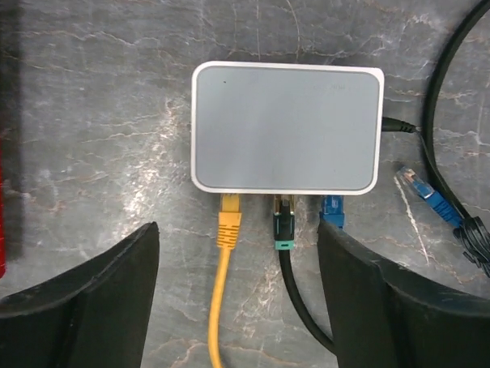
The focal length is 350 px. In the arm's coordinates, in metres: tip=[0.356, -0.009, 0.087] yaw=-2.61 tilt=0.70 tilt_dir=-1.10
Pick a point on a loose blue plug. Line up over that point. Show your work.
Loose blue plug: at (413, 184)
Spot straight below the gripper: (236, 204)
Gap right in the image ~ 0.114 m
Gap up in the image ~ 0.007 m
Image right, in the arm's axes = (cos(yaw), sin(yaw)) = (cos(-2.61), sin(-2.61)) = (-0.862, -0.507)
Image up, in the arm's axes = (-sin(yaw), cos(yaw)) = (0.507, -0.862)
Move = gap right * image right + gap up * image up = 0.114 * (-0.862, -0.507) + 0.007 * (0.507, -0.862) = (-0.095, -0.064) m
New position = tip + move = (0.356, -0.009) + (-0.095, -0.064) = (0.261, -0.073) m
Length of the move = sqrt((-0.095)**2 + (-0.064)**2) = 0.115 m
Lined up before moving (within 0.02 m)? 0.115 >= 0.02, so no
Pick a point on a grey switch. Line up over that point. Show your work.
Grey switch: at (286, 126)
Spot straight below the gripper: (236, 204)
Gap right in the image ~ 0.028 m
Gap up in the image ~ 0.044 m
Image right, in the arm's axes = (cos(yaw), sin(yaw)) = (cos(-2.61), sin(-2.61)) = (-0.862, -0.507)
Image up, in the arm's axes = (-sin(yaw), cos(yaw)) = (0.507, -0.862)
Move = gap right * image right + gap up * image up = 0.028 * (-0.862, -0.507) + 0.044 * (0.507, -0.862) = (-0.002, -0.052) m
New position = tip + move = (0.356, -0.009) + (-0.002, -0.052) = (0.354, -0.061) m
Length of the move = sqrt((-0.002)**2 + (-0.052)**2) = 0.052 m
Lined up before moving (within 0.02 m)? 0.052 >= 0.02, so no
